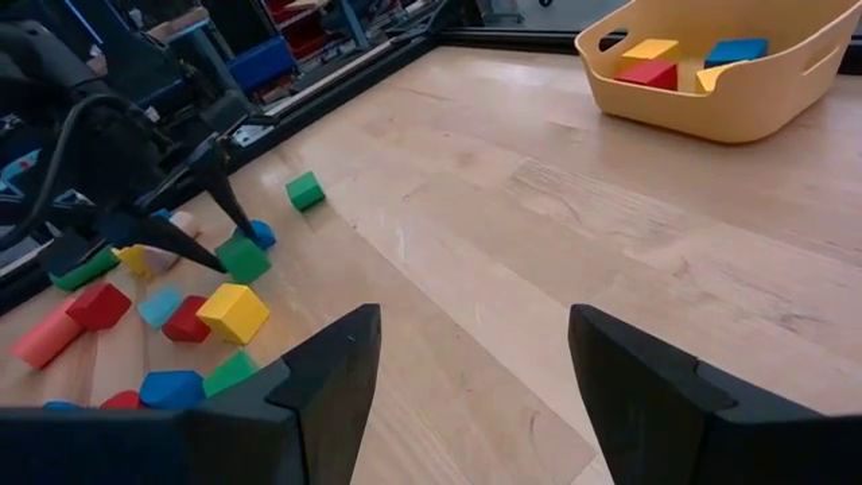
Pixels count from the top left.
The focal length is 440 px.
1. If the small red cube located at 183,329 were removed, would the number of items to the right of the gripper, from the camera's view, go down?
no
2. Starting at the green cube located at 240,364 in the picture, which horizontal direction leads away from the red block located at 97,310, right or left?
right
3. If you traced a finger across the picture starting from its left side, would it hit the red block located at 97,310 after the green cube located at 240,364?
no
